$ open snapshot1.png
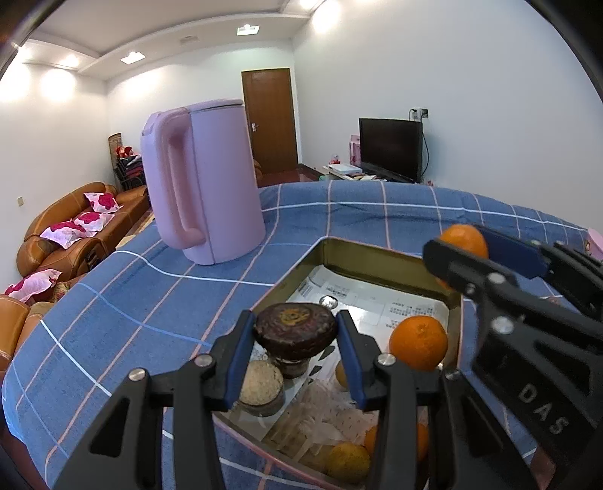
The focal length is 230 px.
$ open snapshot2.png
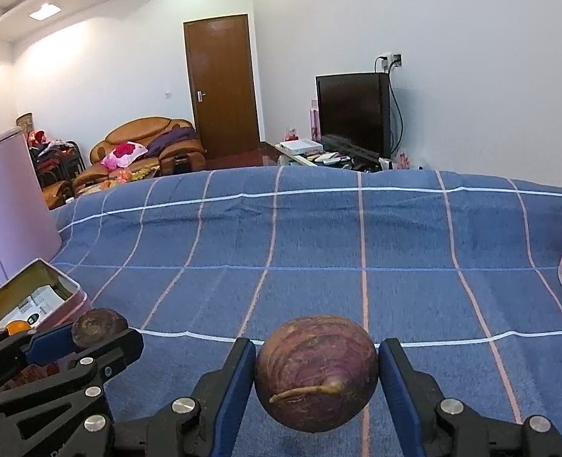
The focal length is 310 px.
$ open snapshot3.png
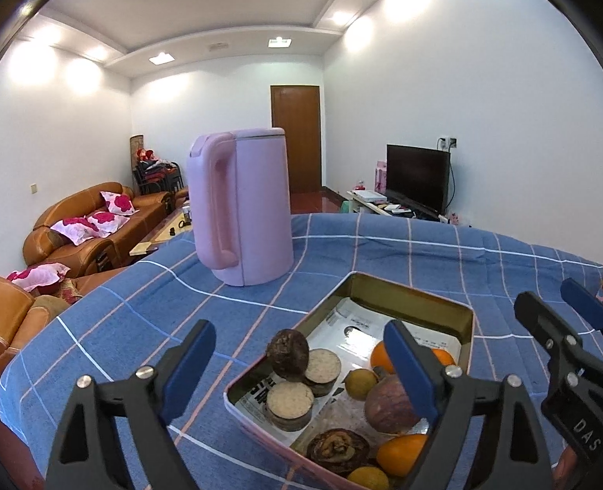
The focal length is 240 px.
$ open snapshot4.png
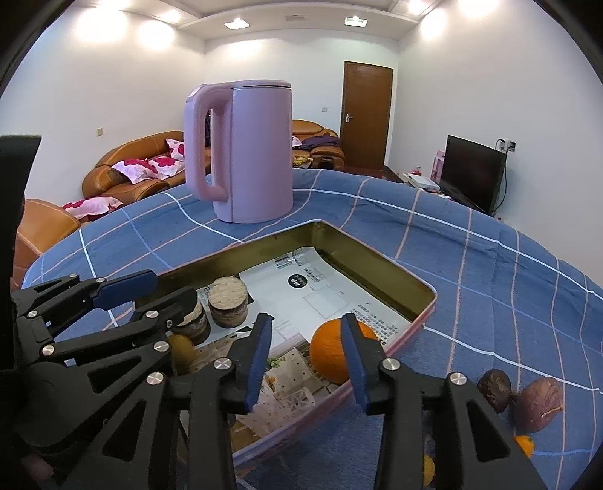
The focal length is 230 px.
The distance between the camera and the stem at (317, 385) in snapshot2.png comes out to 9.0cm.
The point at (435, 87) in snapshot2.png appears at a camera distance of 118.7cm.
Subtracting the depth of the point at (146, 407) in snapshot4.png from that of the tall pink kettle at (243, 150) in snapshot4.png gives 23.5cm.
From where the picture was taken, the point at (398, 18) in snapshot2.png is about 124.7cm away.
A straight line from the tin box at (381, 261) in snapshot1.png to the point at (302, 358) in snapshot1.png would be 15.6cm long.
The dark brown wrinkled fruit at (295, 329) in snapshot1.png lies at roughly 10.3cm from the camera.
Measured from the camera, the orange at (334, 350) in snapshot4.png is 13.2cm away.
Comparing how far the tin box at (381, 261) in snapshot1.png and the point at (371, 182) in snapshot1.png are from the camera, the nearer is the tin box at (381, 261) in snapshot1.png.
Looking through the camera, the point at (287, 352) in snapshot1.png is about 9.8cm away.
